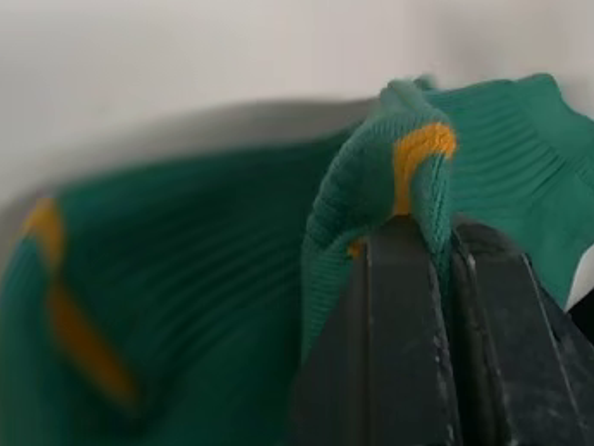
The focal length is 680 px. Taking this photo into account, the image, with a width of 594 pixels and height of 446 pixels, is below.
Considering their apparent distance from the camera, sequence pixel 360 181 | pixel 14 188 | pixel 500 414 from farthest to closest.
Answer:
pixel 14 188 > pixel 360 181 > pixel 500 414

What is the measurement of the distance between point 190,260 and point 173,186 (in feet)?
0.055

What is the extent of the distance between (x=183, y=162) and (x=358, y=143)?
0.056 meters

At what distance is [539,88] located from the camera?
0.612 feet

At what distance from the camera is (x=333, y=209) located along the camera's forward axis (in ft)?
0.378

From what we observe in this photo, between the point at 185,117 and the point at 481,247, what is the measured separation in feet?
0.367

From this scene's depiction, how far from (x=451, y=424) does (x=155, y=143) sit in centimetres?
12.1

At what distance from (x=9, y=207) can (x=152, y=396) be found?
0.046m

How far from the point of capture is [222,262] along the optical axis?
14.6 cm

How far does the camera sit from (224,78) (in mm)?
189

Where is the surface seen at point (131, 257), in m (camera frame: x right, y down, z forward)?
(-0.033, 0.007, 0.139)

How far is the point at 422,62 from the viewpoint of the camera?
0.941 feet

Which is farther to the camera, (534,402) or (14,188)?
(14,188)

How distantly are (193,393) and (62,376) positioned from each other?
23 millimetres

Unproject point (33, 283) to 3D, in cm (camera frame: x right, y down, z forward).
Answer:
(-4.7, 1.1, 12.9)

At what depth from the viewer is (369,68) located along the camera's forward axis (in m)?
0.251

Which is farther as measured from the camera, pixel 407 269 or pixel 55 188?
pixel 55 188

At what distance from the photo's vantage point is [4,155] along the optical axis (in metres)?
0.138

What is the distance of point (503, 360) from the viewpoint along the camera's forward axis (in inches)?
2.49

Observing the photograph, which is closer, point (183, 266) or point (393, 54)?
point (183, 266)

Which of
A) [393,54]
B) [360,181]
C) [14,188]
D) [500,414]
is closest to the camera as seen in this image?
[500,414]

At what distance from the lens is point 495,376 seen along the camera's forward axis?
6.2cm

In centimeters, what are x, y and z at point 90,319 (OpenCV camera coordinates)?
(-3.8, 1.8, 13.3)
